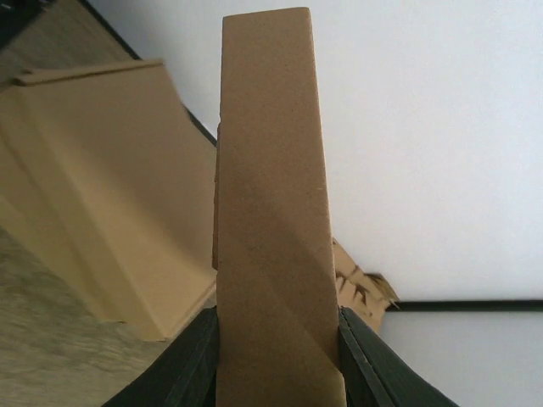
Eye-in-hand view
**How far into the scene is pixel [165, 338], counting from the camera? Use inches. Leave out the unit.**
10.0

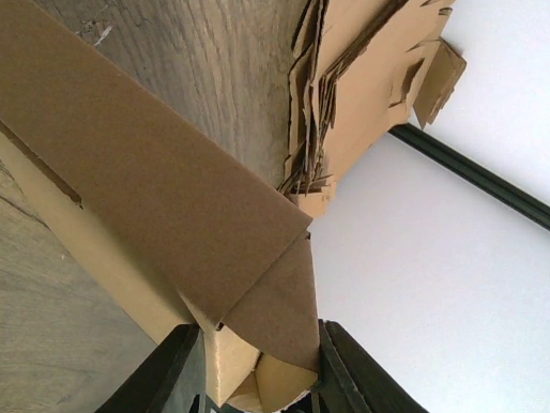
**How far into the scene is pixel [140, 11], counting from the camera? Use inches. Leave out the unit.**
7.5

